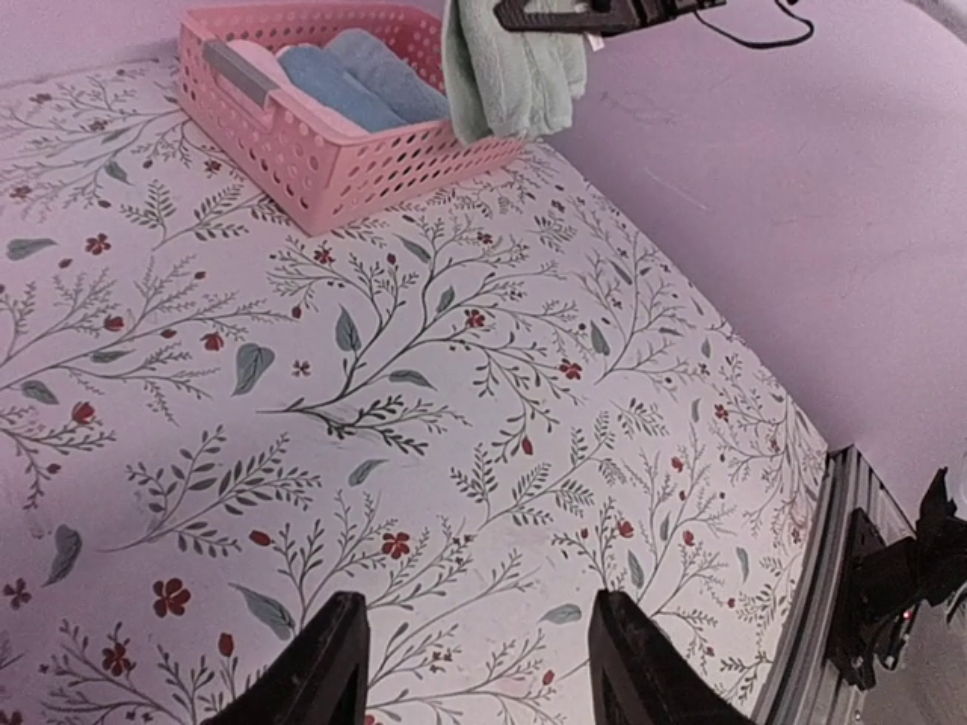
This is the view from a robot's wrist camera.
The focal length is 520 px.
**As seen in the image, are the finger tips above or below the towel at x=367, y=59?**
below

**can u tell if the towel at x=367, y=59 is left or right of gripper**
left

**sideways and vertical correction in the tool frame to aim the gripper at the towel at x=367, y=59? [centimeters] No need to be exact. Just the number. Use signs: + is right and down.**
[-9, -15]

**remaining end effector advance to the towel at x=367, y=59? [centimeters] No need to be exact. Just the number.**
38

